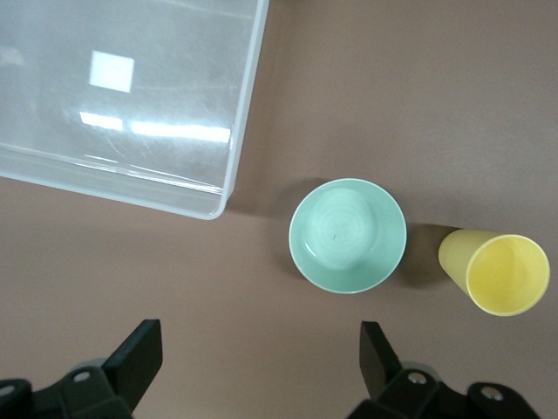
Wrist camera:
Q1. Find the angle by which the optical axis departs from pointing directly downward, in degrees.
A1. 7

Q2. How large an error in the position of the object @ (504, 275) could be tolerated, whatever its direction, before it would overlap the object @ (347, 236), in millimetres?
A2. 48

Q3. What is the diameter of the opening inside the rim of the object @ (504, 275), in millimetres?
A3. 71

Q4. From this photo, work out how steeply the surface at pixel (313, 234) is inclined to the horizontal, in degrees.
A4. 3

